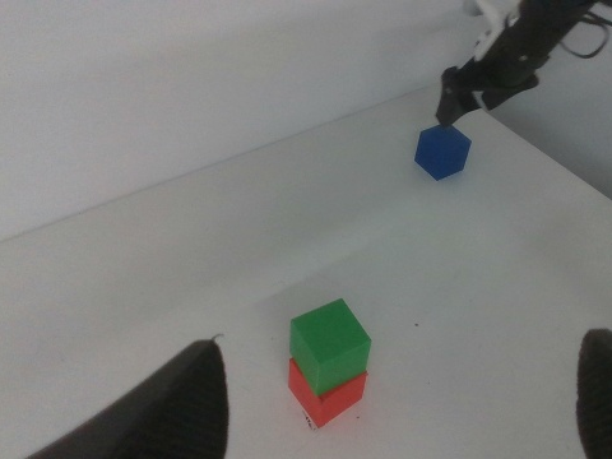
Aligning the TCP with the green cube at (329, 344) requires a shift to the left.
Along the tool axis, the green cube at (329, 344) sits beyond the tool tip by 30 centimetres.
